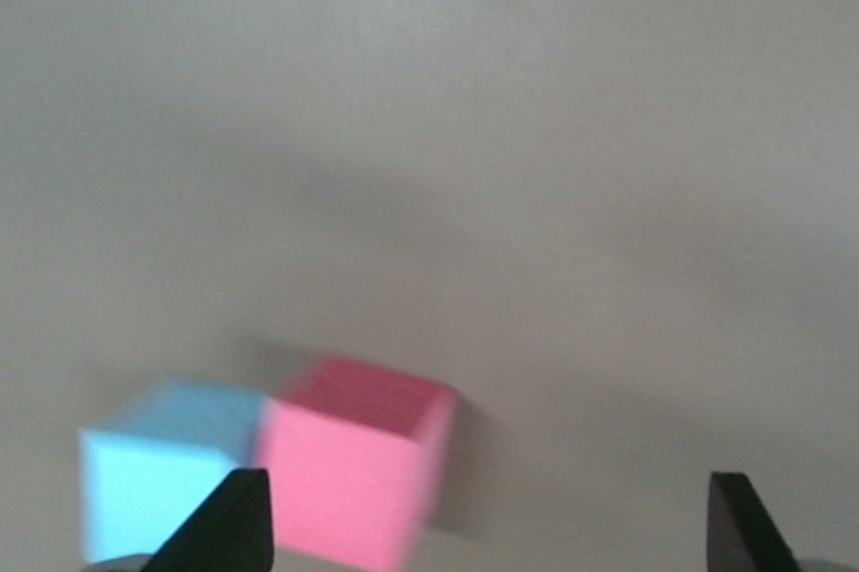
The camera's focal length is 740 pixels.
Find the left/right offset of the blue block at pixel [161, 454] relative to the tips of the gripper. left 0.139 m
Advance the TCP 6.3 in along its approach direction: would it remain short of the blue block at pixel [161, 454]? no
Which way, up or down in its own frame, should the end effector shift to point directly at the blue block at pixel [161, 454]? down
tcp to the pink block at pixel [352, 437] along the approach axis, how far 0.119 m
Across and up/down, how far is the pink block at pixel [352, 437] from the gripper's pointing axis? left 0.060 m and down 0.026 m
